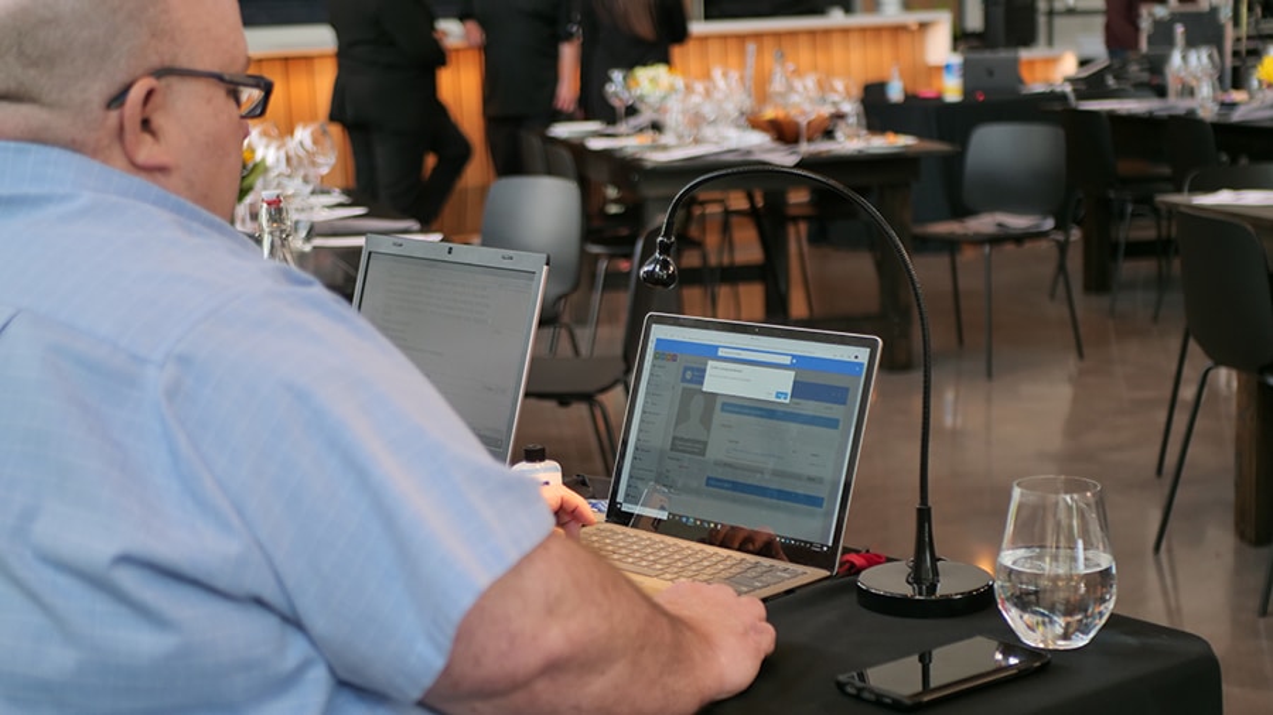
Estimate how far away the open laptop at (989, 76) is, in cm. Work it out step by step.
Endpoints: (962, 73), (1020, 73)
Real size: about 30.4 cm
Apparent size = 1020 - 962 = 58 px
Focal length: about 1660 px
Depth = focal length * real size / apparent size = 1660 * 30.4 / 58 = 870.1 cm
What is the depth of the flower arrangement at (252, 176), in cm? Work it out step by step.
Endpoints: (249, 144), (241, 201)
Real size: about 13.2 cm
Apparent size = sqrt((249 - 241)^2 + (201 - 144)^2) = 58 px
Depth = focal length * real size / apparent size = 1660 * 13.2 / 58 = 377.8 cm
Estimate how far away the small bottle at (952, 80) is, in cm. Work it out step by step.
Endpoints: (952, 52), (952, 102)
Real size: about 27.6 cm
Apparent size = 102 - 52 = 50 px
Depth = focal length * real size / apparent size = 1660 * 27.6 / 50 = 916.3 cm
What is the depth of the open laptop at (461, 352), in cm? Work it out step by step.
Endpoints: (541, 254), (501, 463)
Real size: about 26.1 cm
Apparent size = sqrt((541 - 501)^2 + (463 - 254)^2) = 213 px
Depth = focal length * real size / apparent size = 1660 * 26.1 / 213 = 203.4 cm
